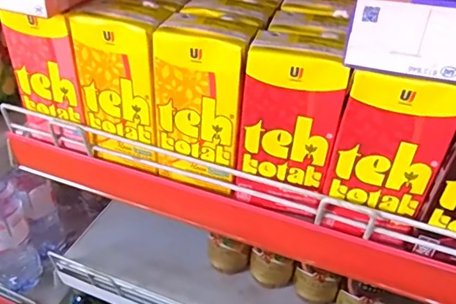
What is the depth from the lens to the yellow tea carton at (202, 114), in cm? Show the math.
Edges: (206, 17), (182, 182)
Real size across the view ≈ 12.6 cm
Size in pixels = √((206 - 182)² + (182 - 17)²) = 167 px
Focal length ≈ 460 px
Depth = focal length × real size / size in pixels = 460 × 12.6 / 167 = 34.7 cm
